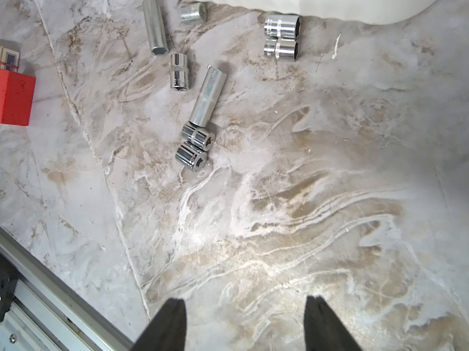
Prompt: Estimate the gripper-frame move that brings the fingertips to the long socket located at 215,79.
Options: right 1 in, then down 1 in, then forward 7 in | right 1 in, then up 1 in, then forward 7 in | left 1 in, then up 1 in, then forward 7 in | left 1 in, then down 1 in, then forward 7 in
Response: left 1 in, then up 1 in, then forward 7 in

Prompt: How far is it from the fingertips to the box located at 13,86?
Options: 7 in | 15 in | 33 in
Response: 15 in

